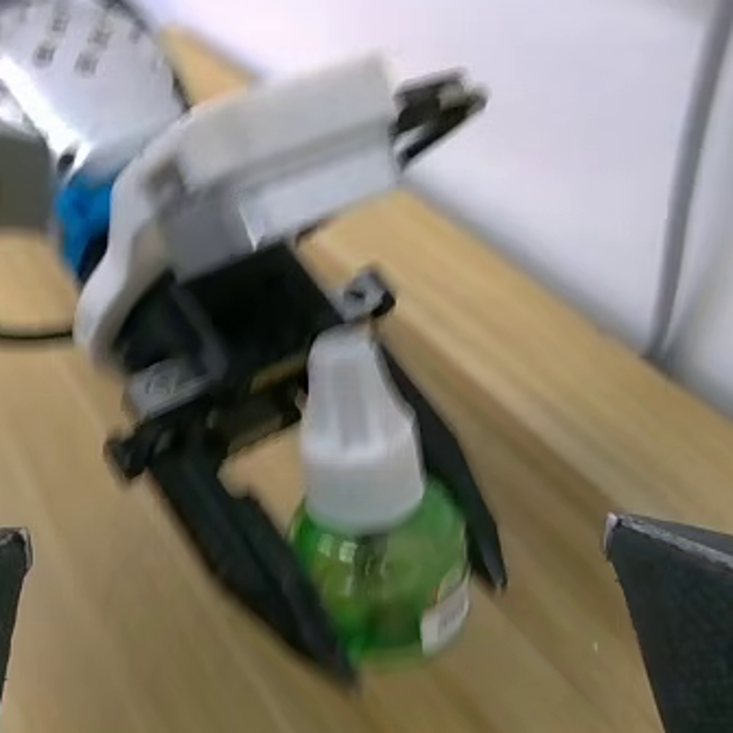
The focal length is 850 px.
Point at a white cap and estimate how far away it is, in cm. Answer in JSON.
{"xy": [362, 454], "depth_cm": 18.3}
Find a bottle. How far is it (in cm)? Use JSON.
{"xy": [375, 530], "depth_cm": 19.3}
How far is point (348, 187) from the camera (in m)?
0.162
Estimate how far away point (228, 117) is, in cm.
15.5
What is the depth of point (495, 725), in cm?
25.4
